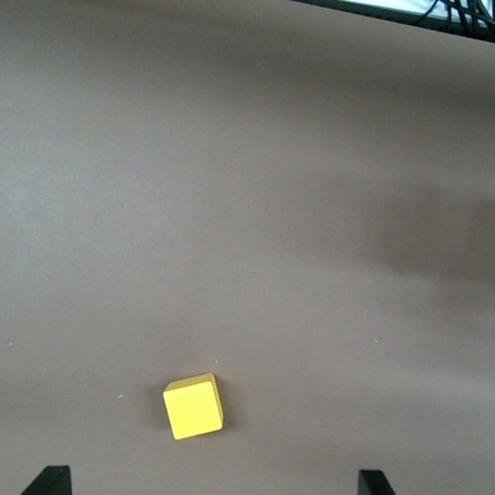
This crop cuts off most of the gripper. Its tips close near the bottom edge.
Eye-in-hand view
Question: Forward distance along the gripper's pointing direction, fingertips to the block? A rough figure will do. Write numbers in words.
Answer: Thirty-one centimetres.

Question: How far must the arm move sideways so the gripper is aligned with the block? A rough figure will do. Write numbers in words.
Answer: Four centimetres to the left.

